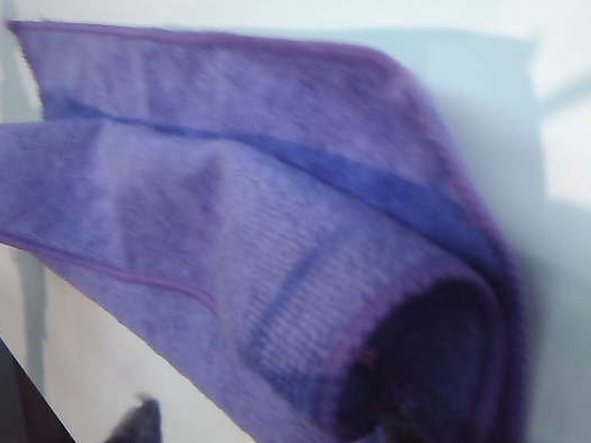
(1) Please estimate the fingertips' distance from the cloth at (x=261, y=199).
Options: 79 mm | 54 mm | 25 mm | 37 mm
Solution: 54 mm
